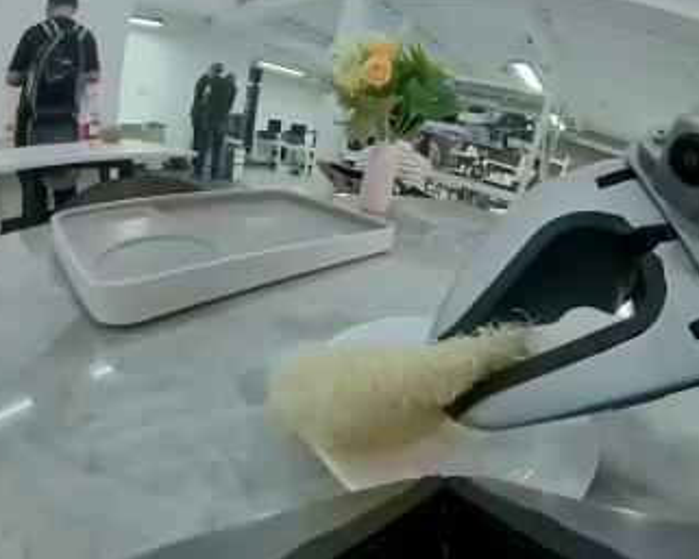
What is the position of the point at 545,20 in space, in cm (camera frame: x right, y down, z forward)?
(180.5, -277.1, 254.2)

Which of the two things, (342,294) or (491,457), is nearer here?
(491,457)

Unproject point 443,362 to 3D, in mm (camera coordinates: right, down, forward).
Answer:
(30, 27, 102)

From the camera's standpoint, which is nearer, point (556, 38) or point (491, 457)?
point (491, 457)

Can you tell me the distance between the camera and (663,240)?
0.283ft

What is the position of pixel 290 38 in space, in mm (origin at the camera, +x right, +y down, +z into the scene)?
(-1210, -4207, 5295)

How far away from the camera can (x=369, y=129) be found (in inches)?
21.79

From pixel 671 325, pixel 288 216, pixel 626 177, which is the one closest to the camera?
pixel 671 325

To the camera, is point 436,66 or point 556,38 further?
point 556,38

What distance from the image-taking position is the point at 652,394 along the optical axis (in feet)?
0.225

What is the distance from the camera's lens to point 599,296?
0.436ft

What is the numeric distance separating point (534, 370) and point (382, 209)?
52.4 centimetres

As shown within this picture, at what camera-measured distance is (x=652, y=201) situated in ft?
0.289

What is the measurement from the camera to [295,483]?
11.8cm

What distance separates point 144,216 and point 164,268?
0.467 ft

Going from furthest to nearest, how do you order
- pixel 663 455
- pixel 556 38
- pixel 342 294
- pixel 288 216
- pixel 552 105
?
1. pixel 556 38
2. pixel 552 105
3. pixel 288 216
4. pixel 342 294
5. pixel 663 455

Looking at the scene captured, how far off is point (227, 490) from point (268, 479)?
0.054ft

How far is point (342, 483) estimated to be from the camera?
11.4cm

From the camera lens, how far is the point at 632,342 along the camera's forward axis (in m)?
0.076

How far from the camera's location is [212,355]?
7.30 inches

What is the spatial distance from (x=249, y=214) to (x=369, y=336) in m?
0.291

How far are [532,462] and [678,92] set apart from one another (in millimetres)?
4748
